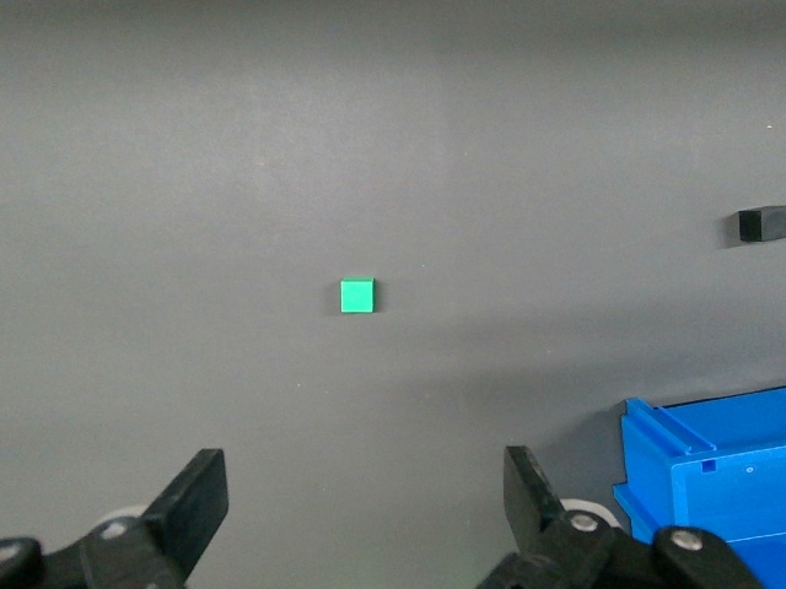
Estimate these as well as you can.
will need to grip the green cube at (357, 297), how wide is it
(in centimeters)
3.9 centimeters
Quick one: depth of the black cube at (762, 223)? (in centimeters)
51.9 centimeters
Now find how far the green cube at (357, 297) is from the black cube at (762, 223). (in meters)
0.453 meters
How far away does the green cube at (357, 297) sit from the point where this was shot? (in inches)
21.1 inches
